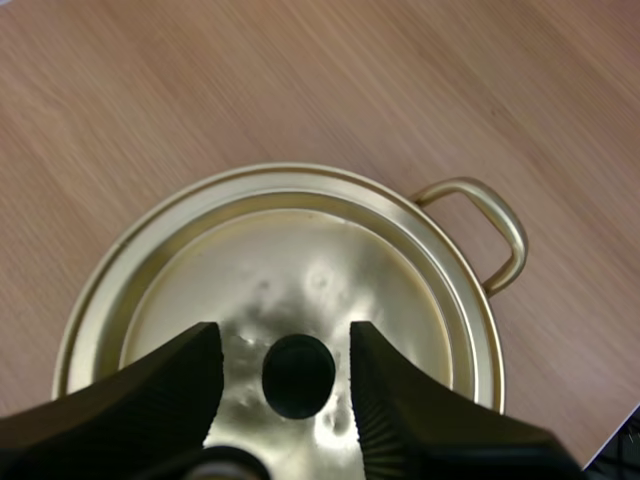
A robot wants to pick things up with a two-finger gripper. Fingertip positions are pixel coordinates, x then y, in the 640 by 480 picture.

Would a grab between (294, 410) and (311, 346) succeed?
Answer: No

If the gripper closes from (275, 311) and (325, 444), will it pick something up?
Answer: Yes

